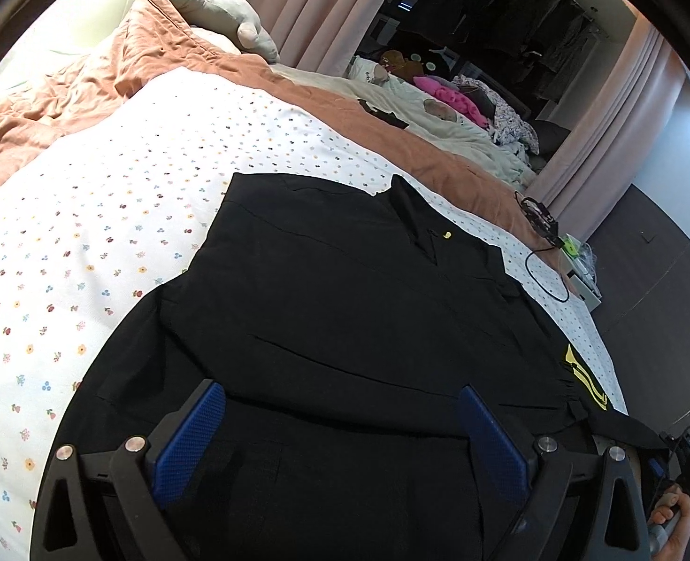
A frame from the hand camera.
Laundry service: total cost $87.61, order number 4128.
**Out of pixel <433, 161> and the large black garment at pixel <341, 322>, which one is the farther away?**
Pixel <433, 161>.

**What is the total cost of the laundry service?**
$87.61

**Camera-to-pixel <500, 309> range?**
13.7 in.

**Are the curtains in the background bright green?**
No, the curtains are a dusty pink colour.

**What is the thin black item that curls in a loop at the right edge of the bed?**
A cable

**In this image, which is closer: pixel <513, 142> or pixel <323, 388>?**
Pixel <323, 388>.

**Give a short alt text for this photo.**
Clothing laid out on a bed

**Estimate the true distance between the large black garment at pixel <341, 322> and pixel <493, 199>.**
21.5 in.

